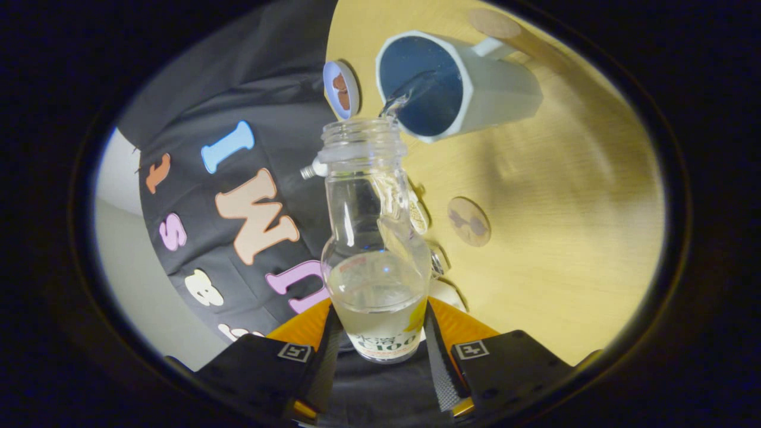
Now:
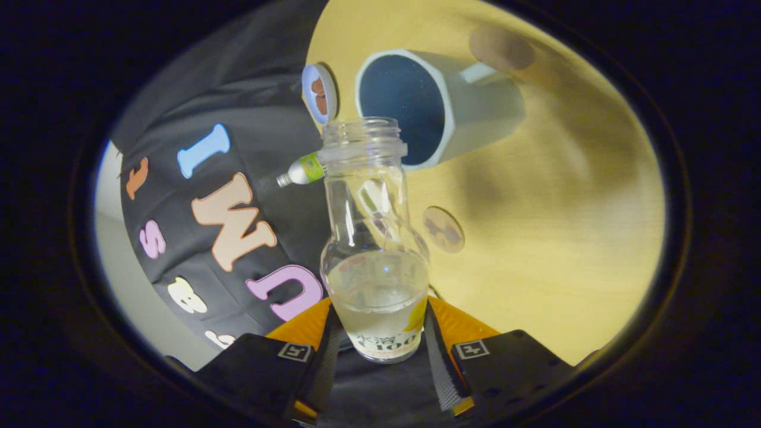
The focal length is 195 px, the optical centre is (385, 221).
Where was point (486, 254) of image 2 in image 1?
[509, 247]
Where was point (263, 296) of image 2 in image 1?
[282, 290]
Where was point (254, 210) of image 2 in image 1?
[278, 205]
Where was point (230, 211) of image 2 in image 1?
[254, 205]
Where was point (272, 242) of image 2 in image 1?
[295, 237]
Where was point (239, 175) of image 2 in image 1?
[263, 170]
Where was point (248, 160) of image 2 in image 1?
[272, 156]
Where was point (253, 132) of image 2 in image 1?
[277, 129]
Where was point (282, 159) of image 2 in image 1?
[307, 155]
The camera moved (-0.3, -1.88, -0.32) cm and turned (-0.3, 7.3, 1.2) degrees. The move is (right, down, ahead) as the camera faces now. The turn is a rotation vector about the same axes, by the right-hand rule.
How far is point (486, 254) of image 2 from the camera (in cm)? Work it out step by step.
In image 1: (509, 247)
Lens distortion: too large to triangulate
Estimated depth: about 27.1 cm
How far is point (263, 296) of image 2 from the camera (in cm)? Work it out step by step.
In image 1: (282, 290)
Lens distortion: too large to triangulate
Estimated depth: about 66.1 cm
